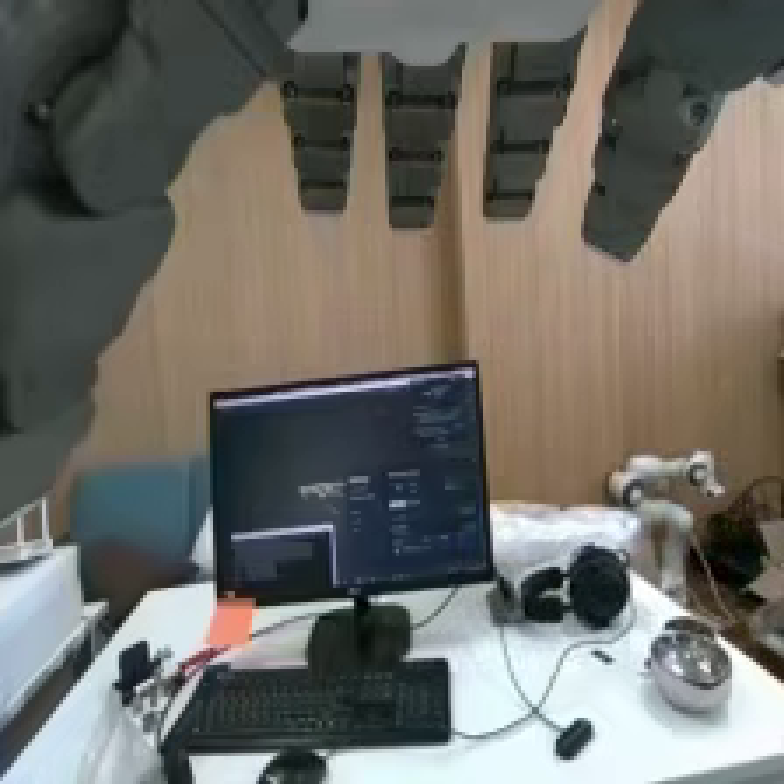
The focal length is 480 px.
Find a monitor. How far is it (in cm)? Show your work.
Position in the image: (351, 481)
Opposite edges: (213, 497), (485, 472)
Span in the image = √((485 − 213)² + (497 − 472)²) = 273 px
Actual span ≈ 53.7 cm
Depth = focal length × actual span / span in the image = 480 × 53.7 / 273 = 94.4 cm
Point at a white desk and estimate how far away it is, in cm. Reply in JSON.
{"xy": [498, 754], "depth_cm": 67.3}
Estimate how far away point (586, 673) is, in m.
0.81
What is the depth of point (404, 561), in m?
0.93
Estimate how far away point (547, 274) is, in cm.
256.8
